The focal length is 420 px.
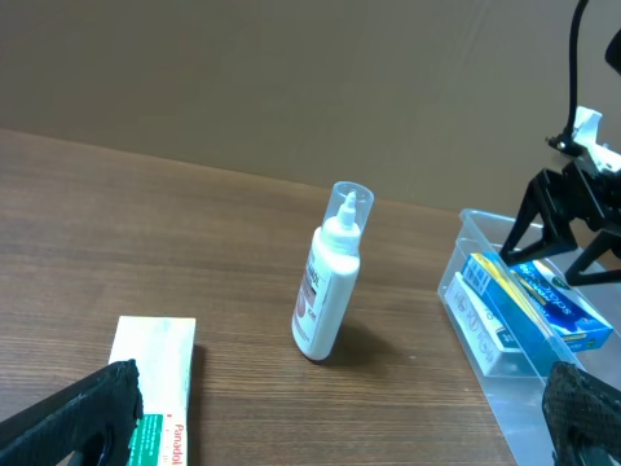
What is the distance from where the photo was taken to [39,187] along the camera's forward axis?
45.6cm

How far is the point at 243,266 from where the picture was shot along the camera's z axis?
16.51 inches

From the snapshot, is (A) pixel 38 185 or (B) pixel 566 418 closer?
(B) pixel 566 418

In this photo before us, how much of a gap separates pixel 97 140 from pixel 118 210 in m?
0.168

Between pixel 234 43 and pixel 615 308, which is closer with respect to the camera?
pixel 615 308

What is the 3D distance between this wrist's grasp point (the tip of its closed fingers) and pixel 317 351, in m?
0.239

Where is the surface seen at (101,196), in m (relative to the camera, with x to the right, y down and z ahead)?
(-0.223, -0.040, 0.469)

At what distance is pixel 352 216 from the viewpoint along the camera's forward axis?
28.5cm

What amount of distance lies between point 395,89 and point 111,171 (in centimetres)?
37.0

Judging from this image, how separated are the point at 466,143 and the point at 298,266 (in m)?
0.335

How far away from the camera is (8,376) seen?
0.270m

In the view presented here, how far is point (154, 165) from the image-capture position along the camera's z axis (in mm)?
562

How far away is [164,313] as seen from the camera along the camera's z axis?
342 millimetres

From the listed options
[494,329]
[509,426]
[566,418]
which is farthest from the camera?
[494,329]

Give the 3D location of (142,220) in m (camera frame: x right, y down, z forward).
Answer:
(-0.172, -0.013, 0.449)

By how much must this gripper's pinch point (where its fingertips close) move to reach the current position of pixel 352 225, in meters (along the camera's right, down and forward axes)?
(0.022, -0.039, 0.193)

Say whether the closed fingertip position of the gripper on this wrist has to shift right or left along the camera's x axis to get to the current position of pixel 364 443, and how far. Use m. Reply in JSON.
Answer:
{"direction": "right", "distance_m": 0.029}

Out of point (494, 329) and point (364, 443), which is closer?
point (364, 443)

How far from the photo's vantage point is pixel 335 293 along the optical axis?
29.5 cm

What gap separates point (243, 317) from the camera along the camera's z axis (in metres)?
0.358

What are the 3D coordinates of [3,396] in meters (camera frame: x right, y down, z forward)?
(-0.178, 0.095, 0.258)

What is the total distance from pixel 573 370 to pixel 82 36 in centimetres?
58.1

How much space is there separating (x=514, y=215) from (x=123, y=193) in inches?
22.83

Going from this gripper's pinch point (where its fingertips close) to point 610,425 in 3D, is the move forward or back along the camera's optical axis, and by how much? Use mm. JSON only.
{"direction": "back", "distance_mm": 27}

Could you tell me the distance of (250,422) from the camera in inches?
10.83

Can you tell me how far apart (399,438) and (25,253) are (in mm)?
334

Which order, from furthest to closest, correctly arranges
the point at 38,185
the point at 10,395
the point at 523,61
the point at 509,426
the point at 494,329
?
the point at 523,61, the point at 38,185, the point at 494,329, the point at 509,426, the point at 10,395
